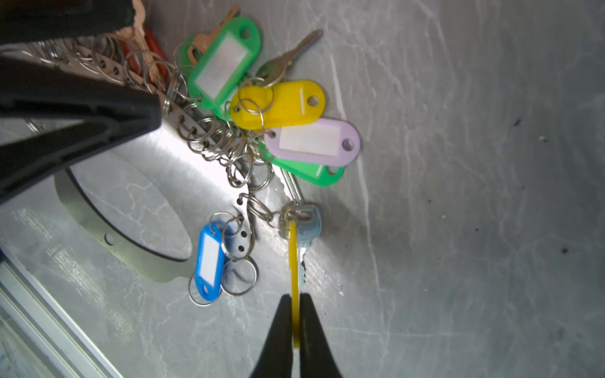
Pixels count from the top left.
Sweeping upward from the bottom border of the picture, would the blue tag at (211, 255) be reached before the yellow-tagged key at (297, 106)? Yes
With pixel rows counted downward from the top edge, which has the larger row number, the green tag at (316, 174) or the silver key at (272, 71)? The green tag
If the blue tag at (211, 255) and the green tag at (316, 174) traded places in a tray, with the green tag at (316, 174) moving to where the blue tag at (211, 255) is, which way in the image would the green tag at (316, 174) move, right or left? Left
